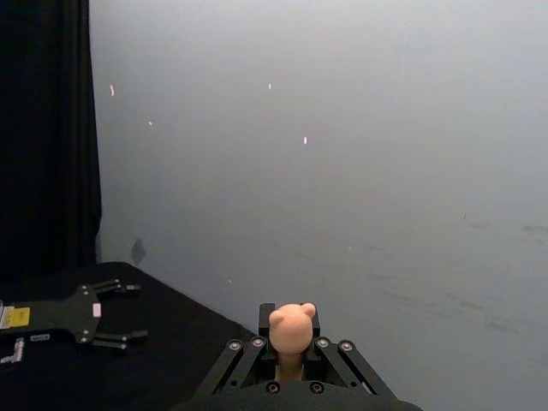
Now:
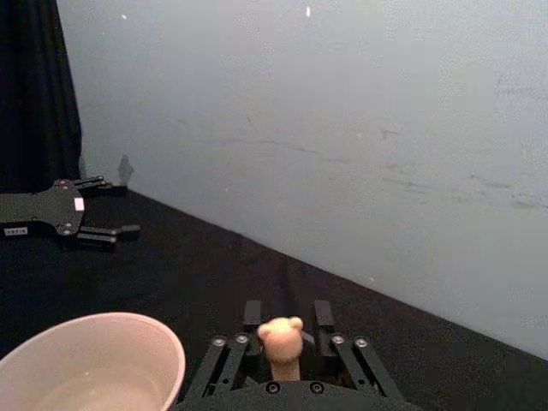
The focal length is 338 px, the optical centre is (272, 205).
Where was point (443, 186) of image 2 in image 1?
[425, 301]
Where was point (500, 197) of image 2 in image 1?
[475, 317]
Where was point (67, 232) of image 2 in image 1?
[83, 340]
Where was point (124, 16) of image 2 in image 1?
[150, 123]
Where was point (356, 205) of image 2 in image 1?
[348, 309]
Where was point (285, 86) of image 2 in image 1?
[285, 198]
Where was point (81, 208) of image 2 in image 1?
[98, 314]
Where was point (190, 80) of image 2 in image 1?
[203, 182]
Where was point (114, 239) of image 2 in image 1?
[124, 345]
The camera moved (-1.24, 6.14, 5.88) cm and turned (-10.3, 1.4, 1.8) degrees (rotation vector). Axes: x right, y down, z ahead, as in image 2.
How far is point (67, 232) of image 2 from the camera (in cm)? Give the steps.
In image 1: (83, 340)
Lens distortion: small
Corrected for the turn = (83, 340) rotated by (10.3, -1.4, -1.8) degrees = (86, 281)
Disparity in y = 281 - 232 = 49 px
Pixels from centre = 281 - 205 = 76 px
Depth = (focal length * move down - pixels from centre * move ahead) / disparity = (338 * 6.14 - 76 * 5.88) / 49 = (2075.32 - 446.88) / 49 = 1628.44 / 49 = 33.2 cm
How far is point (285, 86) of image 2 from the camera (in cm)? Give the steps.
In image 1: (285, 198)
Lens distortion: small
Corrected for the turn = (285, 198) rotated by (10.3, -1.4, -1.8) degrees = (276, 136)
Disparity in y = 136 - 86 = 50 px
Pixels from centre = 136 - 205 = -69 px
Depth = (focal length * move down - pixels from centre * move ahead) / disparity = (338 * 6.14 - (-69) * 5.88) / 50 = (2075.32 - (-405.72)) / 50 = 2481.04 / 50 = 49.6 cm
